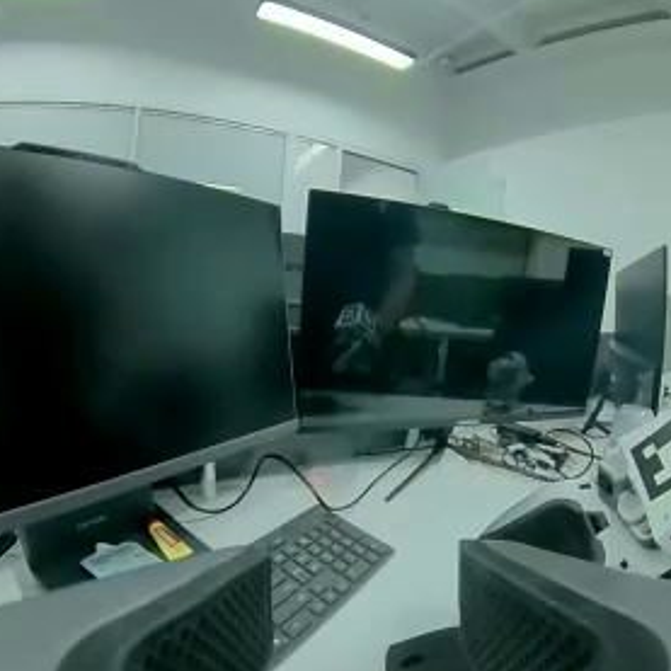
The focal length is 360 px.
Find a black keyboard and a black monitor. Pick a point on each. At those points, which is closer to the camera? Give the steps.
Black keyboard: at (325, 555), depth: about 40.5 cm
Black monitor: at (437, 318), depth: about 58.6 cm
Comparison: 40.5 < 58.6
Closer to the camera: black keyboard
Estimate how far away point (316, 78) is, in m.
2.73
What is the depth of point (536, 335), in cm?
65.8
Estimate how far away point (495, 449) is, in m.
0.76
